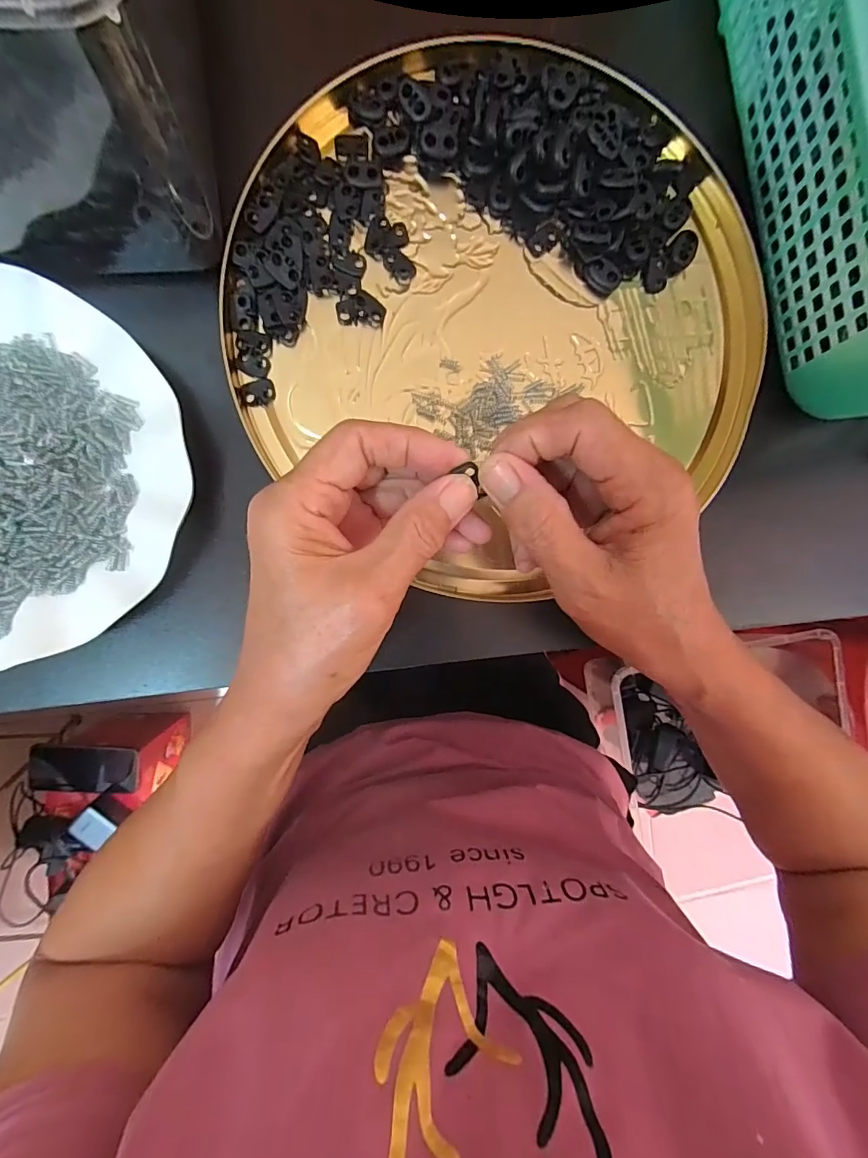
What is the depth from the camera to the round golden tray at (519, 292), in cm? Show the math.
Opposite edges: (219, 270), (761, 270)
Real size parallel to the image plane ~ 30.0 cm
Apparent size = 761 - 219 = 542 px
Focal length ~ 480 px
Distance from the camera = focal length * real size / apparent size = 480 * 30.0 / 542 = 26.6 cm
